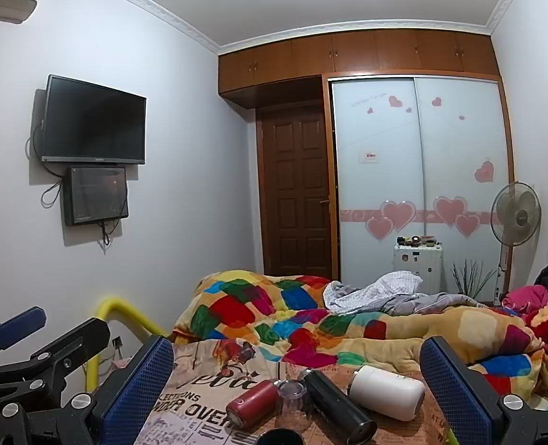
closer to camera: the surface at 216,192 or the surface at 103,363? surface at 103,363
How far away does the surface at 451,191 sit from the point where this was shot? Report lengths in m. 2.01
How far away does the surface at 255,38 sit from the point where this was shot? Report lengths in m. 2.40
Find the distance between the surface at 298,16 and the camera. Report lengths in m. 2.02
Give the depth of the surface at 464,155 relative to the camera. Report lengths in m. 1.94
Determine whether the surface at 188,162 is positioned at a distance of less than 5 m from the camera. yes
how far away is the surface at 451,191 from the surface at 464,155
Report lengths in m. 0.32
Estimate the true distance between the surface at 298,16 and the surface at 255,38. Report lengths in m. 0.53
